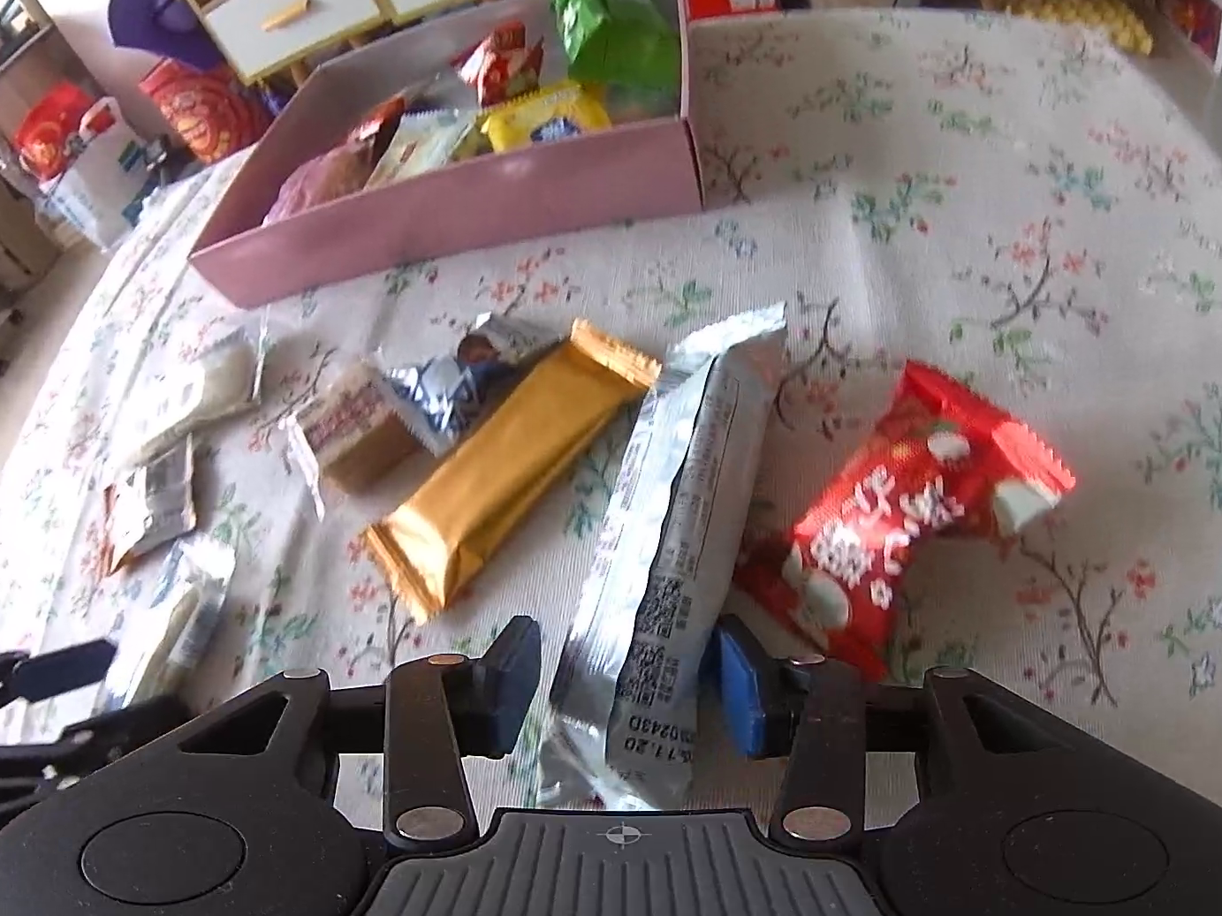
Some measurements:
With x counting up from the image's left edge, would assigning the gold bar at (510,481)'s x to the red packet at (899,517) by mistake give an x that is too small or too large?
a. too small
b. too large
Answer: a.
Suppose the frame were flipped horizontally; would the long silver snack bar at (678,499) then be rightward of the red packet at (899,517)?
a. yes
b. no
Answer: a.
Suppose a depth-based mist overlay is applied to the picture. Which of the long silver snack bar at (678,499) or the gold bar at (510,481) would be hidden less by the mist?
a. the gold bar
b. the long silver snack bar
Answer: b.
